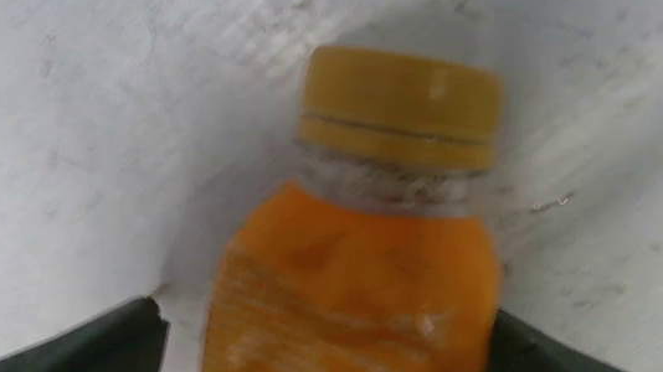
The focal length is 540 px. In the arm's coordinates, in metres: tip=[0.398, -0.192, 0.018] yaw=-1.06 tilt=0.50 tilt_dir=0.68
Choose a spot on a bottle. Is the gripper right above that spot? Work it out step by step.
Bottle: pixel (351, 318)
Going straight down, the gripper lands at: (313, 311)
Error right in the picture ≈ 0.012 m
Error up in the picture ≈ 0.022 m
Picture right, in the arm's axes = (cos(yaw), sin(yaw)) = (cos(-1.06), sin(-1.06)) = (0.489, -0.872)
Picture up, in the arm's axes = (-sin(yaw), cos(yaw)) = (0.872, 0.489)
Move = error right × picture right + error up × picture up = 0.012 × (0.489, -0.872) + 0.022 × (0.872, 0.489) = (0.025, 0.000) m
New position = tip + move = (0.398, -0.192) + (0.025, 0.000) = (0.423, -0.192) m
Length of the move = √(0.025² + 0.000²) = 0.025 m
Lined up (within 0.02 m)? 0.025 ≥ 0.02, so no
